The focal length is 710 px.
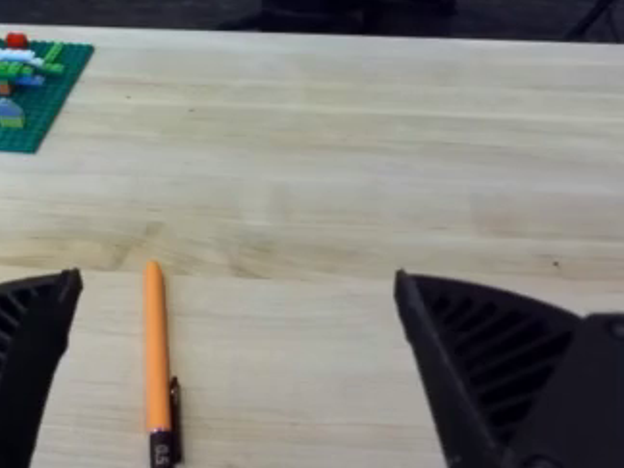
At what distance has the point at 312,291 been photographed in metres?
0.397

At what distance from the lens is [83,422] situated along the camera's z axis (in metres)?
0.321

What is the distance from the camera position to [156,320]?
1.186 feet

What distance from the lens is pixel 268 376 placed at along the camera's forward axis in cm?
35.1

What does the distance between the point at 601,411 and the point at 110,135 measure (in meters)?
0.431

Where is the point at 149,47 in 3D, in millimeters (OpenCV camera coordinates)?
(-143, -164, 604)

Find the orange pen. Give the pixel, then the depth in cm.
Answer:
(156, 363), 34.0 cm

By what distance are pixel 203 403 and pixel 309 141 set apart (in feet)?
0.764

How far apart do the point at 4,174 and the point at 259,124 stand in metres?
0.184

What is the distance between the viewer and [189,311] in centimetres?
37.8

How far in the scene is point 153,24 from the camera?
259.8cm

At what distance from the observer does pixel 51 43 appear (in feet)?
1.924

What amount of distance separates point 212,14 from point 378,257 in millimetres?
2464

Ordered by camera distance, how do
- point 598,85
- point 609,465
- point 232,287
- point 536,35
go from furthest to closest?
1. point 536,35
2. point 598,85
3. point 232,287
4. point 609,465

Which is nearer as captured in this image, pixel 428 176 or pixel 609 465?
pixel 609 465

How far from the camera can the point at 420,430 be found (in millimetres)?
337

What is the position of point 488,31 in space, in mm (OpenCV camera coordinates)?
(617, -720, 2576)

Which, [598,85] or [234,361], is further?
[598,85]
